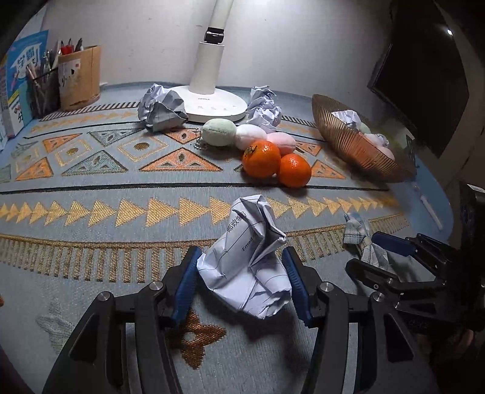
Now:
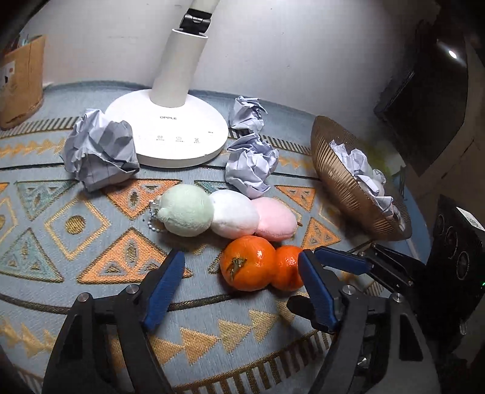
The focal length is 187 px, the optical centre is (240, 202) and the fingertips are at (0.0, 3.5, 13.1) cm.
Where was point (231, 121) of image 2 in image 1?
[249, 102]
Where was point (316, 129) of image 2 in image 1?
[314, 102]
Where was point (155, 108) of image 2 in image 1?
[194, 94]
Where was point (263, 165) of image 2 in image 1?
[270, 114]
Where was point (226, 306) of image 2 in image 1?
[246, 190]
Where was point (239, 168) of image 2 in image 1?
[254, 118]
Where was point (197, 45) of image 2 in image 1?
[218, 51]
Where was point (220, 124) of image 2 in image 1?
[241, 102]
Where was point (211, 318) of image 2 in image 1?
[234, 195]
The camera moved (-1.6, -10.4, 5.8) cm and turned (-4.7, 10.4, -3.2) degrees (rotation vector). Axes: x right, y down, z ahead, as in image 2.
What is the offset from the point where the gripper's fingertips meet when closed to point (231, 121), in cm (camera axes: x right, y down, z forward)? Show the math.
In image 1: (249, 102)
Lens distortion: too large to triangulate
Estimated depth: about 25.2 cm
Right of the camera: about -1.3 cm
Down from the camera: about -11.7 cm
From the fingertips = (right, down, depth) - fingertips = (-1.3, -11.7, 25.2) - (0.0, 3.5, 13.1) = (-1.3, -15.2, 12.1) cm
Would the fingertips close on that exact spot? no
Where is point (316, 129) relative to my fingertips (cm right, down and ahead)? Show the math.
In image 1: (314, 102)
Lens distortion: too large to triangulate
Estimated depth: about 23.5 cm
Right of the camera: about 10.8 cm
Down from the camera: about -10.3 cm
From the fingertips = (right, down, depth) - fingertips = (10.8, -10.3, 23.5) - (0.0, 3.5, 13.1) = (10.8, -13.8, 10.4) cm
Would the fingertips close on that exact spot? no
